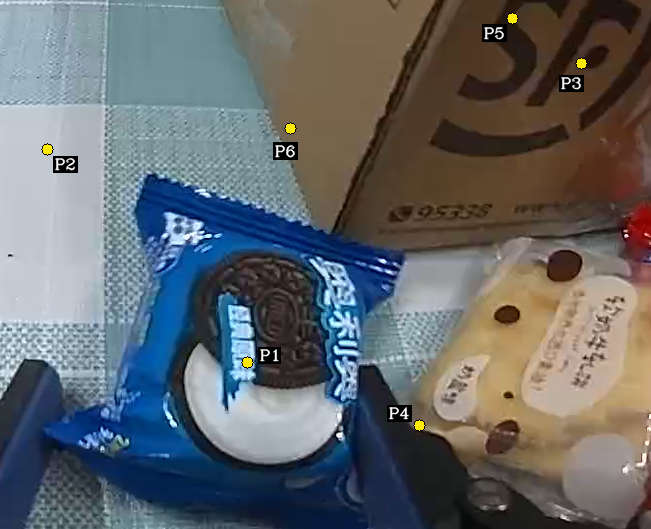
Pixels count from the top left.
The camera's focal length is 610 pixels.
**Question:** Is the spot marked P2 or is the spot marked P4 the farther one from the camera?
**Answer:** The spot marked P2

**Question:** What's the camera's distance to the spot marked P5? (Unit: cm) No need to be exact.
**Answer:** 13 cm

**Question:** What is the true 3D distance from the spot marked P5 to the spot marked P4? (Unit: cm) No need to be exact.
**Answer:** 11 cm

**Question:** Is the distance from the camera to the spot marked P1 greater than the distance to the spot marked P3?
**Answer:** No

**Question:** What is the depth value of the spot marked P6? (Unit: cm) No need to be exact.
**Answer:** 22 cm

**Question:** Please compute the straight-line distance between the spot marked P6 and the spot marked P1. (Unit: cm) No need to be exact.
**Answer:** 12 cm

